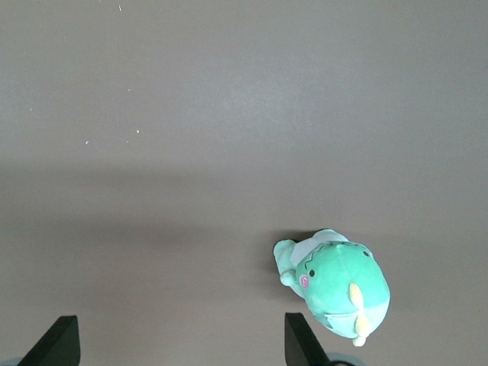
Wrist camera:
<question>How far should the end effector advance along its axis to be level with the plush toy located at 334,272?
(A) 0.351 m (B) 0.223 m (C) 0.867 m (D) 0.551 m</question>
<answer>(B) 0.223 m</answer>
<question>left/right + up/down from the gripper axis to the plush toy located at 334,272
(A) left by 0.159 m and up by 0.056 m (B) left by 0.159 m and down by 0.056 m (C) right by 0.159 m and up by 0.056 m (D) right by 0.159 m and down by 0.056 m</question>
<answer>(D) right by 0.159 m and down by 0.056 m</answer>
